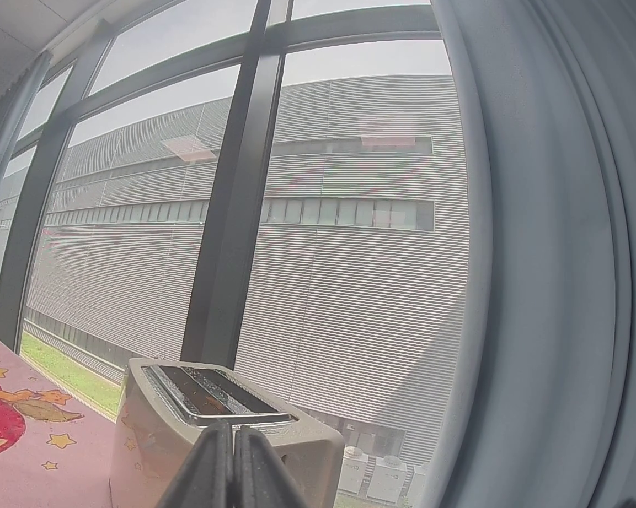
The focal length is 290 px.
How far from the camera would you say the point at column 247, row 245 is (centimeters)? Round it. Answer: 73 centimeters.
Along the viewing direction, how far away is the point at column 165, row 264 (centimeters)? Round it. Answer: 80 centimeters.
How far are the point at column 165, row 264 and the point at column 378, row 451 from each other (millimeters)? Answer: 780 millimeters.
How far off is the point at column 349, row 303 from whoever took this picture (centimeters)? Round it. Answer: 64 centimeters.
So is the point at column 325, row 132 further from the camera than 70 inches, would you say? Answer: No.
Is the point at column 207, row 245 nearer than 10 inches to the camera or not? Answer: No.
